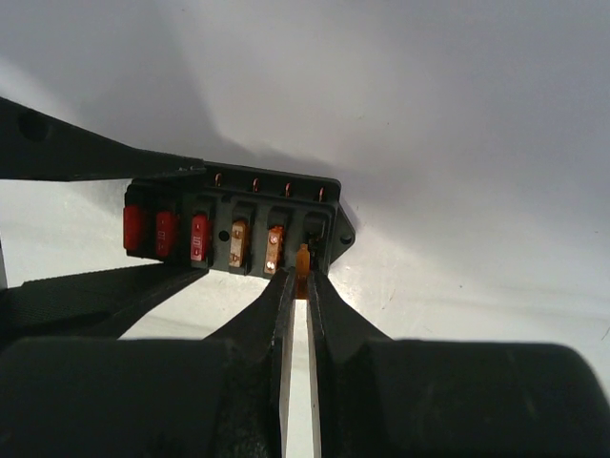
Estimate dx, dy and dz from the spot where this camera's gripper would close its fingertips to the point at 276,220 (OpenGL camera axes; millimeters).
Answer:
(-7, 22, -10)

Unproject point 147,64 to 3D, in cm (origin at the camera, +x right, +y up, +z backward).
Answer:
(-7.4, 7.7, -17.2)

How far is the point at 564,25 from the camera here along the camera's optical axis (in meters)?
0.14

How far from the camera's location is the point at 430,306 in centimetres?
19.3

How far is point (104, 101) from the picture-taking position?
181 millimetres

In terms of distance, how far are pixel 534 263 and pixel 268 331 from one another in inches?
5.86

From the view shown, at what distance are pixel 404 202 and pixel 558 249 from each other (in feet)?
0.24

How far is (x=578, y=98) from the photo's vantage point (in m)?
0.15

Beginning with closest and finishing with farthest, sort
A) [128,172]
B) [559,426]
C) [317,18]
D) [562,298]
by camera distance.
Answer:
1. [559,426]
2. [128,172]
3. [317,18]
4. [562,298]

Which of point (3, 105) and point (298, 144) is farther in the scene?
point (298, 144)

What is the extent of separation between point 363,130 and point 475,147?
0.05m

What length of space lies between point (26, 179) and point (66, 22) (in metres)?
0.11

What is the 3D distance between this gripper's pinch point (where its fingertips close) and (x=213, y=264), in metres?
0.05

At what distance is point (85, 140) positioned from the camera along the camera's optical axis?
113 mm

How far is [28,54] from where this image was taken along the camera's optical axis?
0.18 meters

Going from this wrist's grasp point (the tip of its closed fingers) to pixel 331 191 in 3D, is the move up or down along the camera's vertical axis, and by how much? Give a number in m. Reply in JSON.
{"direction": "up", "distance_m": 0.036}

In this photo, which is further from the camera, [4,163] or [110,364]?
[4,163]

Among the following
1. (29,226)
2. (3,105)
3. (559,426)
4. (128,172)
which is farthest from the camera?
(29,226)

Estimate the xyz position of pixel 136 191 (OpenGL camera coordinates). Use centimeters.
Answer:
(-7.6, 1.8, -16.5)

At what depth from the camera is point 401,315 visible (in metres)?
0.20

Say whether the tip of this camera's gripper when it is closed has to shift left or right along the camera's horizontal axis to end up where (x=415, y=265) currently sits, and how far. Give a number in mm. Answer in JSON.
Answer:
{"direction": "right", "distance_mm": 59}

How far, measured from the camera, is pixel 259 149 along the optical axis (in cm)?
17.8

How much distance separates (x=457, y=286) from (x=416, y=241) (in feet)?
0.10

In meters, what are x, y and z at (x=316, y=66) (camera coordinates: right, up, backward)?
(0.004, 0.071, -0.161)

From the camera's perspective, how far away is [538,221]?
0.17 metres

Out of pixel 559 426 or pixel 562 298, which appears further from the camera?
pixel 562 298

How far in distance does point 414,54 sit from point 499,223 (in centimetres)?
8.5
